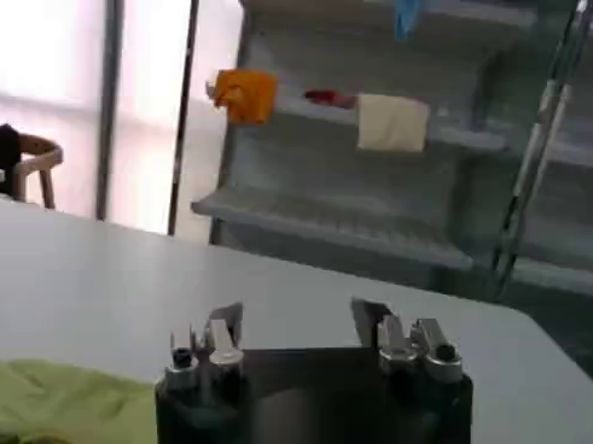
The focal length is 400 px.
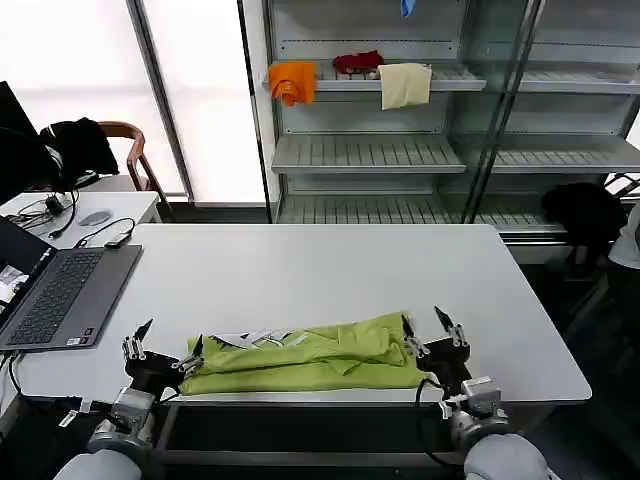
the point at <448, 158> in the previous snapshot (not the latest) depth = 59.6 in
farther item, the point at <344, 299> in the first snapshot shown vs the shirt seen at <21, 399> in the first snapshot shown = The point at <344, 299> in the first snapshot shown
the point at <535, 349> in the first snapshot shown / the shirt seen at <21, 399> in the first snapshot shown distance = 23.9 in
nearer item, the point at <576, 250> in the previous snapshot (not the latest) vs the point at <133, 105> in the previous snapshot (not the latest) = The point at <576, 250> in the previous snapshot (not the latest)
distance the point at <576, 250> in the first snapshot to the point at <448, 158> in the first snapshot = 23.3 in
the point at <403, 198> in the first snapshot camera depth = 61.5 in
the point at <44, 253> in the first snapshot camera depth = 22.6 in
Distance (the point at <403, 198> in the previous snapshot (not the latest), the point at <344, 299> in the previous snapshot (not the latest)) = 40.8 in
